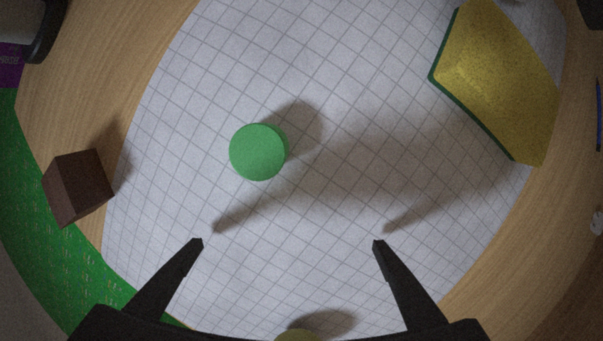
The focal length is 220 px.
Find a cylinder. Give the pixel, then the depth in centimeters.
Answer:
[258,150], 9.6 centimeters

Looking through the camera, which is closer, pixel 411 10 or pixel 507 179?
pixel 411 10

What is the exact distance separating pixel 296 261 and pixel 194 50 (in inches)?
5.63

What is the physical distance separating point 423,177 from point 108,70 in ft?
0.741

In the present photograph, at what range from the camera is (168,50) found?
106mm

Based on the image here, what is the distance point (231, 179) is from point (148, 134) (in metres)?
0.063

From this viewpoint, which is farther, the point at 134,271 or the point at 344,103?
the point at 134,271

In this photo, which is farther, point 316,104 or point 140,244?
point 140,244

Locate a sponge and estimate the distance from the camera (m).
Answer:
[498, 81], 0.078 m

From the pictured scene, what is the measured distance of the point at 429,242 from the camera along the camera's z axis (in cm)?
13.1

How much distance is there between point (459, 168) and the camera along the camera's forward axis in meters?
0.120

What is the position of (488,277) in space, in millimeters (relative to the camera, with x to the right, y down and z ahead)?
(176, 101, 141)

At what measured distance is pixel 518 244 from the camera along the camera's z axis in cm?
13.5

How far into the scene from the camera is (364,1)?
0.100 meters

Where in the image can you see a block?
(75, 186)

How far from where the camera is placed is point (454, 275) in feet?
0.453

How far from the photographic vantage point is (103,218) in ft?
0.431

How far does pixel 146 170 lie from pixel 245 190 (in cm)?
7.0

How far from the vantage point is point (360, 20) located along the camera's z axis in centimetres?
10.3

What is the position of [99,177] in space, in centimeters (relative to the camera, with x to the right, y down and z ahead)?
(-14.7, 0.5, 11.6)
